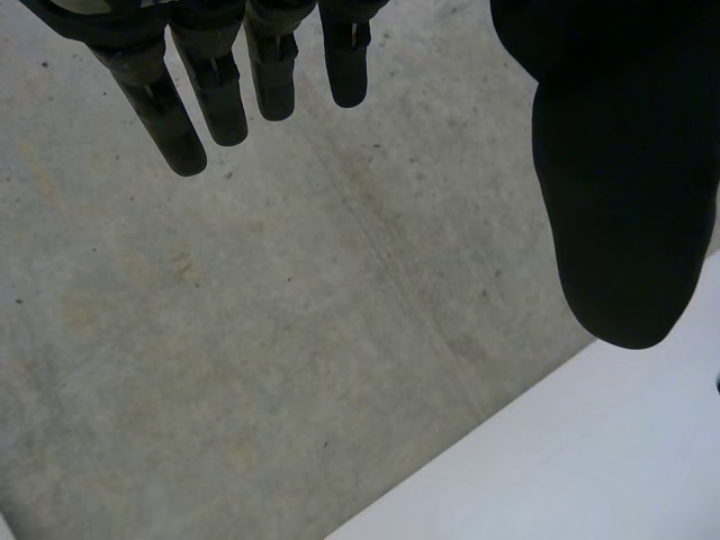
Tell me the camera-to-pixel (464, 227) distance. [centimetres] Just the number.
66.7
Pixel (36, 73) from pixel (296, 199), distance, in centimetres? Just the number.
39.0
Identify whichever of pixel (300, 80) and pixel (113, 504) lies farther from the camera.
pixel (300, 80)
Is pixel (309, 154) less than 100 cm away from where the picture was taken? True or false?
True
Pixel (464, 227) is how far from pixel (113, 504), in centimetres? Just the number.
59.9
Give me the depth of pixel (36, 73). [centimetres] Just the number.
59.8
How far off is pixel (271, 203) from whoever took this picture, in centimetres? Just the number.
62.6
